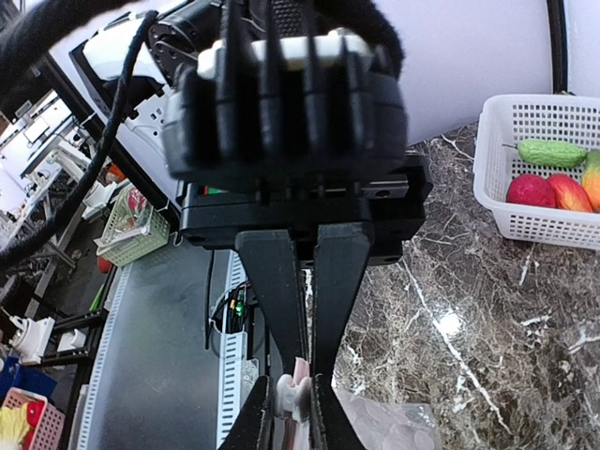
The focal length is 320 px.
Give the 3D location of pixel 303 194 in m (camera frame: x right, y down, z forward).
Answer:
(0.004, -0.011, 0.113)

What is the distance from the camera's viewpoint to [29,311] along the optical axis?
2.072 meters

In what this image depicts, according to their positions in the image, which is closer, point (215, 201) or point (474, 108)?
point (215, 201)

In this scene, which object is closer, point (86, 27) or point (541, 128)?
point (541, 128)

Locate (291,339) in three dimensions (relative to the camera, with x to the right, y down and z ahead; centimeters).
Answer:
(0.0, 3.9, 10.7)

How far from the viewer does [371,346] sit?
0.385 meters

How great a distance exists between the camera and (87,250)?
116.19 inches

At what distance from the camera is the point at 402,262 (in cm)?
44.7

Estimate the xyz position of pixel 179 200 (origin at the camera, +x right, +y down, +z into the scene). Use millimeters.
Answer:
(-44, -10, 122)

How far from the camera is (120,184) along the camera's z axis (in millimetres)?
1186

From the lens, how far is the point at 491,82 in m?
0.561

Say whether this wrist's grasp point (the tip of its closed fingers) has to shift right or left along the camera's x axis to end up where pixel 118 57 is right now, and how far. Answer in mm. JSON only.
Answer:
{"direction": "left", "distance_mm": 171}

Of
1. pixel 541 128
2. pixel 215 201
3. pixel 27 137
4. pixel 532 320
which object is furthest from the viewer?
pixel 27 137

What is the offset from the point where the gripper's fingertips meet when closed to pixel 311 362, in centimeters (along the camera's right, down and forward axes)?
(0.7, -0.3, 1.4)

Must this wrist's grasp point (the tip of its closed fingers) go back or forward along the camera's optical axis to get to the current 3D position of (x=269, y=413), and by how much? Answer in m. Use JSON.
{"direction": "back", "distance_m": 0.023}

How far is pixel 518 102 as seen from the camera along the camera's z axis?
16.09 inches

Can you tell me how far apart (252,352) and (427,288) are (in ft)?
0.880

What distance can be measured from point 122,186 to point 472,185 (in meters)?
1.217

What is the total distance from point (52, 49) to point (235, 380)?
0.707 m

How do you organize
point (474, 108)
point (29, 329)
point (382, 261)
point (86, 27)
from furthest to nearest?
point (29, 329)
point (474, 108)
point (86, 27)
point (382, 261)

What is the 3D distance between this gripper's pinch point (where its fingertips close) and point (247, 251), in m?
0.048

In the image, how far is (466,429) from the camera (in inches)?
10.33

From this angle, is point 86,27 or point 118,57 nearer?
point 118,57

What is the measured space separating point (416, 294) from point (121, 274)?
74.1cm

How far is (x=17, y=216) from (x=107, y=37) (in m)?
3.803

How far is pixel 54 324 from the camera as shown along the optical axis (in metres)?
0.744

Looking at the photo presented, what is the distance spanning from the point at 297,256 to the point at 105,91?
13.99 inches
